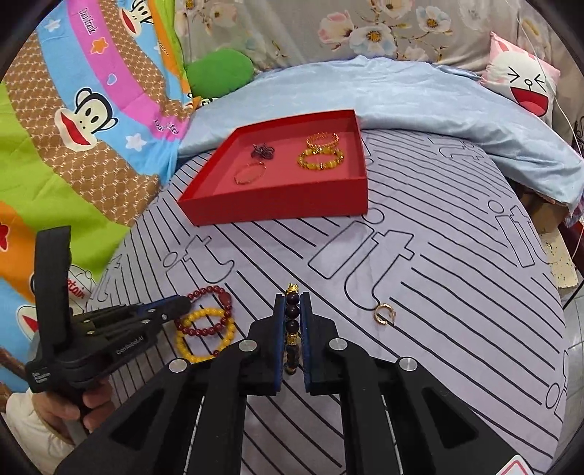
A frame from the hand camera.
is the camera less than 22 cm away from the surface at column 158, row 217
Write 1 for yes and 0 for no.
0

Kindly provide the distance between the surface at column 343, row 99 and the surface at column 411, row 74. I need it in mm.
Approx. 487 mm

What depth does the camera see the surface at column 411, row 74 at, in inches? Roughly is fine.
Approx. 23 in

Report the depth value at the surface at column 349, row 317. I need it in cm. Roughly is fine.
Approx. 18 cm

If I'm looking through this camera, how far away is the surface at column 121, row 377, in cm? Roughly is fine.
Approx. 18 cm

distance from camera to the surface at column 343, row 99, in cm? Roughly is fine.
Approx. 44 cm

